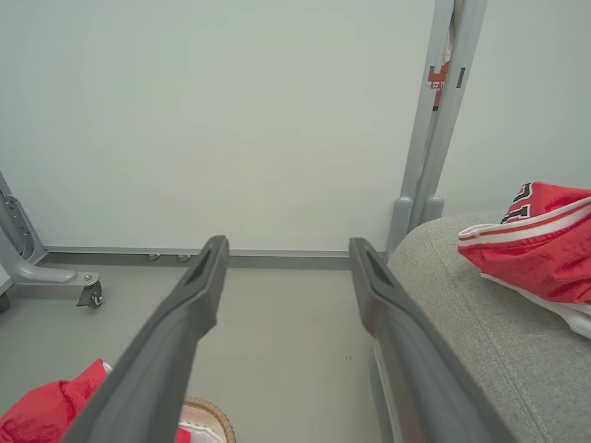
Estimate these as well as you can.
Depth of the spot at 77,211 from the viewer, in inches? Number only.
30.0
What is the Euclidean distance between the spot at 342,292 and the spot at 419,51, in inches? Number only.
21.6
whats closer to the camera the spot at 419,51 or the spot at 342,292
spot at 419,51
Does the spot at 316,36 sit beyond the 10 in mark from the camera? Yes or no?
yes
